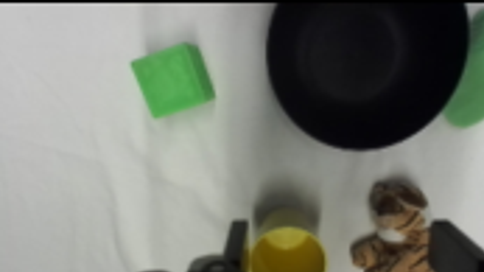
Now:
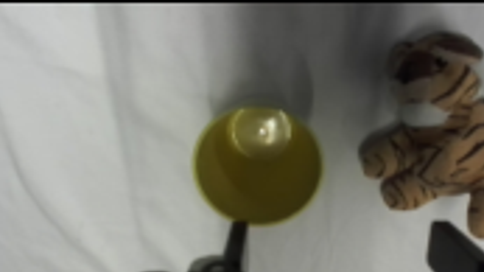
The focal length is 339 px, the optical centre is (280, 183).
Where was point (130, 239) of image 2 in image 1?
out of view
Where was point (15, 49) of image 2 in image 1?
[134, 166]
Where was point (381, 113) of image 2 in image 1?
[366, 224]
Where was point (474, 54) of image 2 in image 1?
[421, 205]
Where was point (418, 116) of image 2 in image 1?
[387, 235]
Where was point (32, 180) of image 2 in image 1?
[122, 247]
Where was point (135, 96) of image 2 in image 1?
[205, 200]
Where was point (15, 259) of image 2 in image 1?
out of view
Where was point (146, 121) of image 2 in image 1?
[209, 216]
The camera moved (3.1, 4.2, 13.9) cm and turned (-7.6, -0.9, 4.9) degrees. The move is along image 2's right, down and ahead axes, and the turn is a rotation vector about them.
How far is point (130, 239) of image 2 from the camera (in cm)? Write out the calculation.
In image 1: out of view, so can't triangulate
Depth ≈ 31.9 cm
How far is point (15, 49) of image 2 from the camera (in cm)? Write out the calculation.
In image 1: (134, 166)
Lens distortion: small
Without the rotation = (134, 166) rotated by (7.6, 0.9, -4.9) degrees = (136, 133)
Disparity in x = 136 − 15 = 121 px
Pixels from centre = 136 − 280 = -144 px
Depth = (focal length × move right − pixels from centre × move ahead) ÷ disparity = (339 × 3.1 − (-144) × 13.9) ÷ 121 = (1050.9 − (-2001.6)) ÷ 121 = 3052.5 ÷ 121 = 25.2 cm
